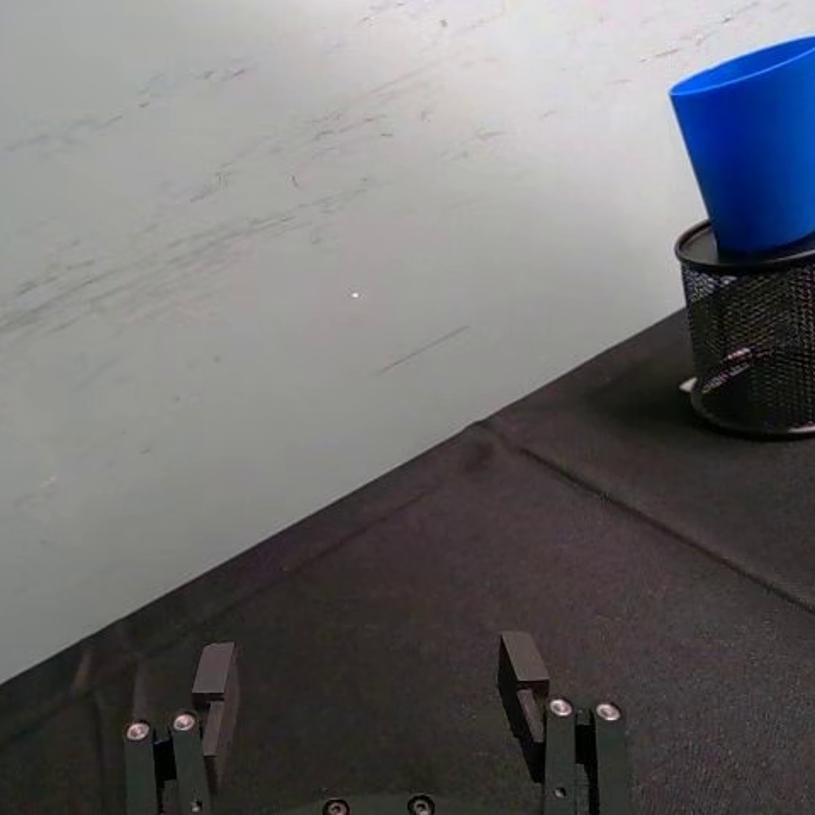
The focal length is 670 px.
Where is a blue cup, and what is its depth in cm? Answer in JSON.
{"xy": [749, 114], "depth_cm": 28.8}
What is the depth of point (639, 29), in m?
0.70
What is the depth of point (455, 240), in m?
0.71
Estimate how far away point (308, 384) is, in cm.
71.5
